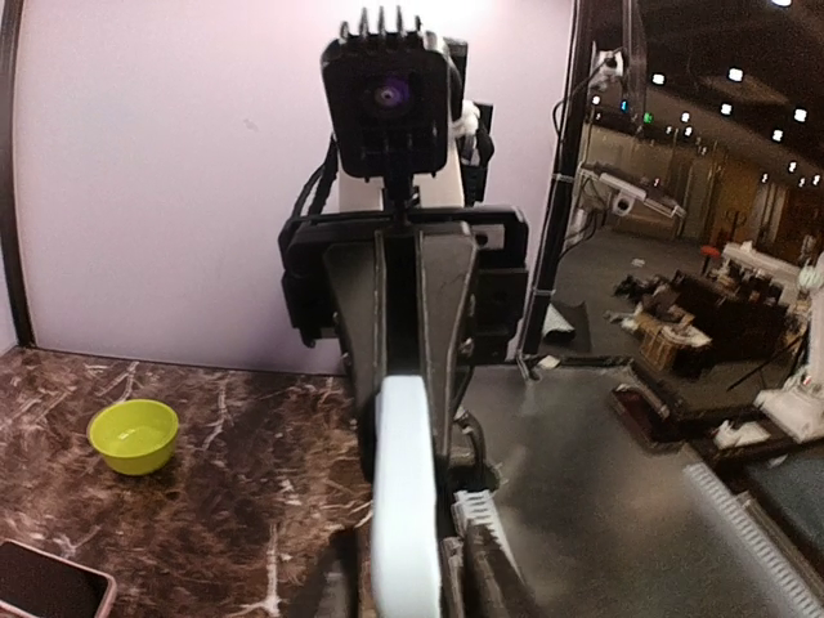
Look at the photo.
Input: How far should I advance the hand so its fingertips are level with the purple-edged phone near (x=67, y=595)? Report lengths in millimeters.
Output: roughly 69 millimeters
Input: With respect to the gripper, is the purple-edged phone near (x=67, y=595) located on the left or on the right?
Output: left
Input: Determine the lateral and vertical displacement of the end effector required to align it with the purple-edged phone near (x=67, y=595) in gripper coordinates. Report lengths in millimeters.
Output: left by 303 millimeters / down by 252 millimeters
